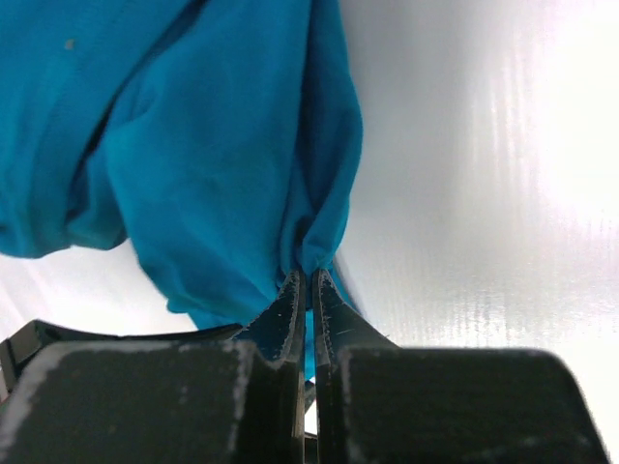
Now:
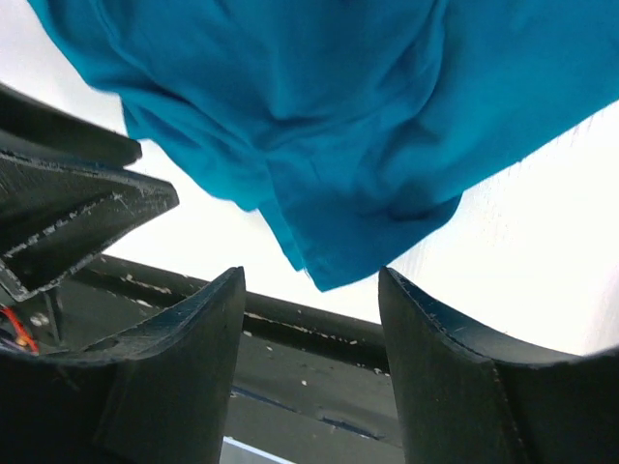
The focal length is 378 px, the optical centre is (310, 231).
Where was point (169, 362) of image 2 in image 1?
on the gripper
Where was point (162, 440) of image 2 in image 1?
on the gripper
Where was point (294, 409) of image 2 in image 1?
out of view
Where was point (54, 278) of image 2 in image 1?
moved
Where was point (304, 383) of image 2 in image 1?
out of view
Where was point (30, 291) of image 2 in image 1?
moved
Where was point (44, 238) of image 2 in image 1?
out of view
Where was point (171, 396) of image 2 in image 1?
on the gripper
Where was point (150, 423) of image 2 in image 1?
on the gripper
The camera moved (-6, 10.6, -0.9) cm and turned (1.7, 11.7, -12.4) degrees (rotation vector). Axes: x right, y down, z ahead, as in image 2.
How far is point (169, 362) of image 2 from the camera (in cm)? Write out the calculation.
Match in image 1: it moves with the camera, so can't triangulate
Estimated depth ≈ 7.3 cm
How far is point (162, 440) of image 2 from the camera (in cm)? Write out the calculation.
Match in image 1: it moves with the camera, so can't triangulate
Estimated depth ≈ 7.2 cm
